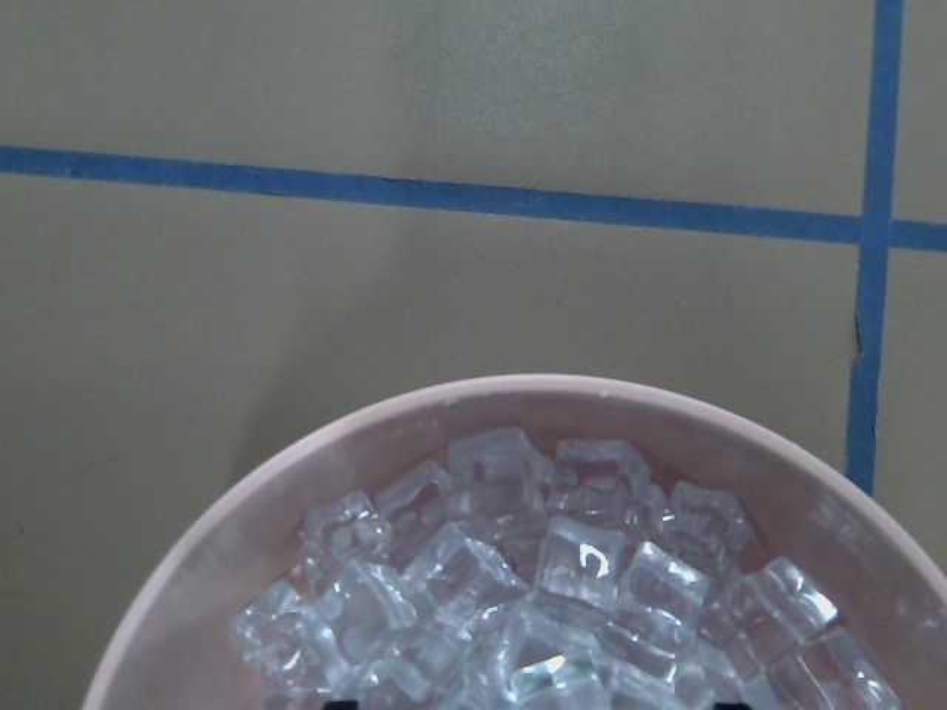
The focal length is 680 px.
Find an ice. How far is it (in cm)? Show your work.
Pixel: (346, 528)
Edge pixels: (307, 556), (380, 517)
Size in the image = sqrt((380 - 307)**2 + (556 - 517)**2) = 83 px
Physical size ~ 2.2 cm
Depth = focal length * physical size / size in the image = 680 * 2.2 / 83 = 18.0 cm
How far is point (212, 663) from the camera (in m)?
0.18
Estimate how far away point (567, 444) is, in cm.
18.9
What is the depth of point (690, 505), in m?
0.19
